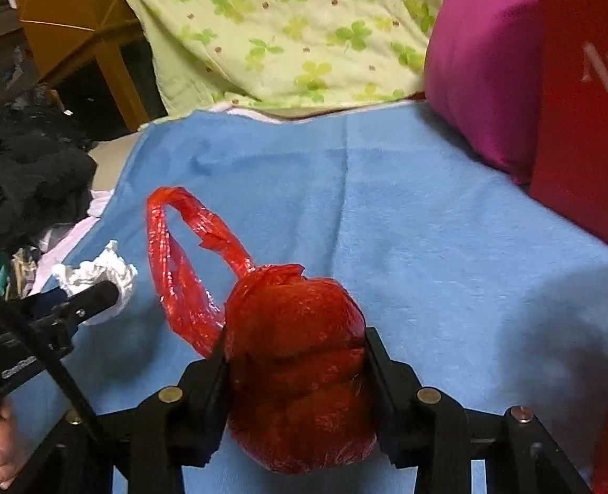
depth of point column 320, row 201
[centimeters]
Somewhere near 39.1 cm.
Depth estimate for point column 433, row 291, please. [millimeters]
250 mm from the camera.
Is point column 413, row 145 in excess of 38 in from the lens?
No
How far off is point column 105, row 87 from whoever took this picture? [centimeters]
Its depth is about 82.9 cm.
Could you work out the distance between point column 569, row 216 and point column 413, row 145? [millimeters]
Best guess: 264 mm.
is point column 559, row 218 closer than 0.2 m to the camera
No
